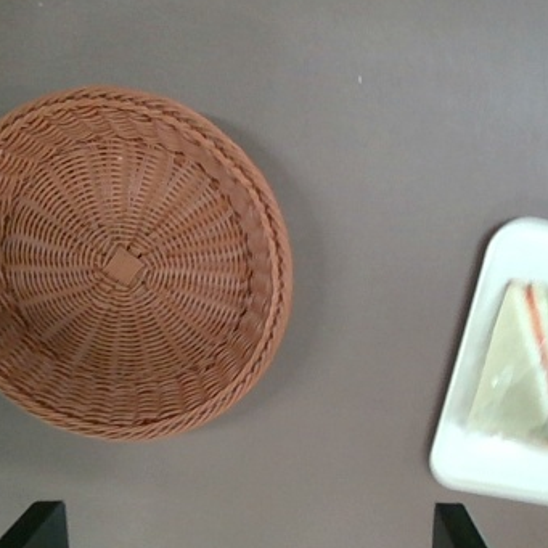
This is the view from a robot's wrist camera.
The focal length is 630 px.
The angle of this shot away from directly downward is 12 degrees.
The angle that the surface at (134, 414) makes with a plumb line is 31 degrees.
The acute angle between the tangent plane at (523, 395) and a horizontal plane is 86 degrees.
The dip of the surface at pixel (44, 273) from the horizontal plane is 1 degree.
